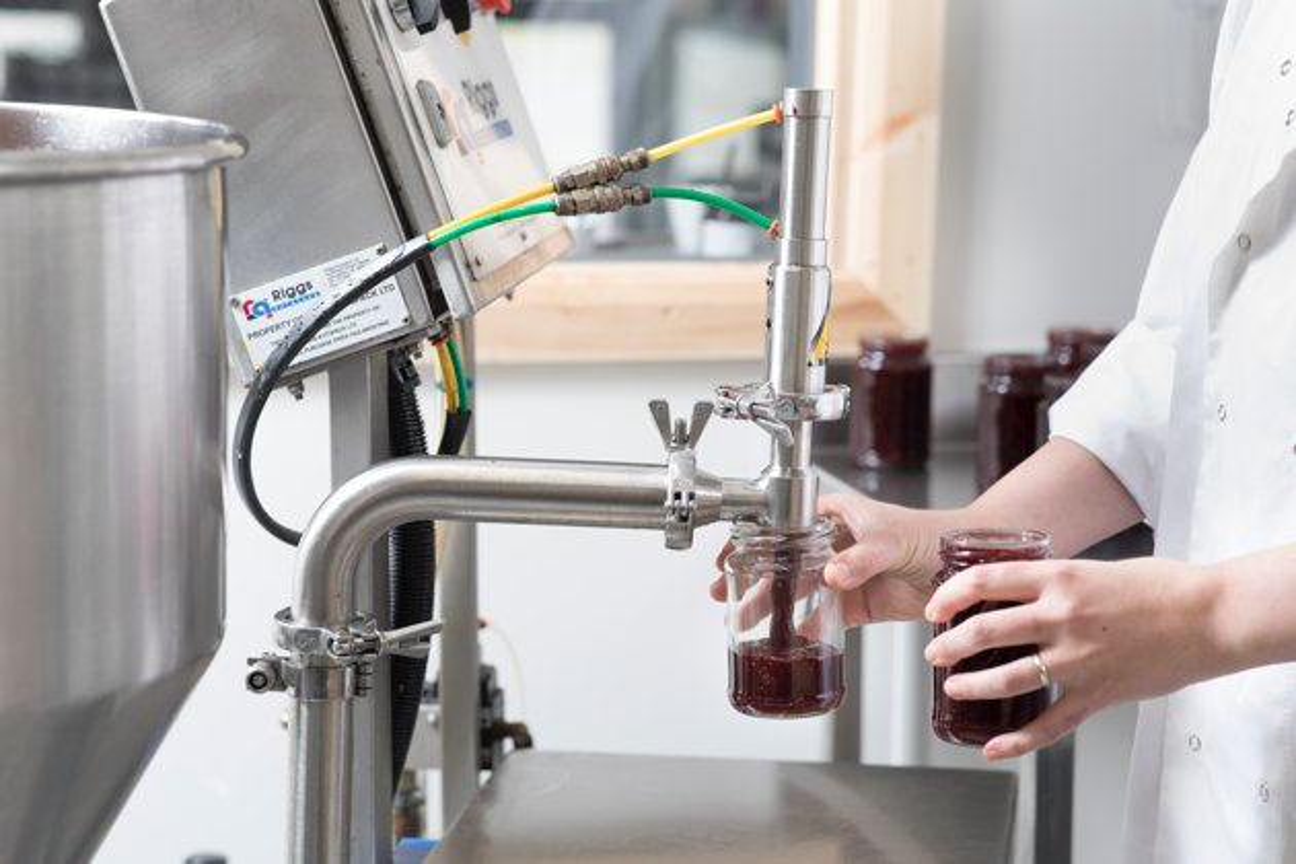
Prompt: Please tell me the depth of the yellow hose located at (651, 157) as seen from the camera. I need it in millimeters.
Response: 1616 millimeters

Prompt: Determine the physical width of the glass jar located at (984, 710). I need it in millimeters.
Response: 59 millimeters

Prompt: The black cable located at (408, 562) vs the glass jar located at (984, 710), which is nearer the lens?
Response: the glass jar

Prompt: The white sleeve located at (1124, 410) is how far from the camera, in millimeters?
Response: 2032 millimeters

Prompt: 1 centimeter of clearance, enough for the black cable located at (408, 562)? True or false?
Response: false

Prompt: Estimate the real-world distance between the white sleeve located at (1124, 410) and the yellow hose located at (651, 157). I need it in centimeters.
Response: 56.0 centimeters

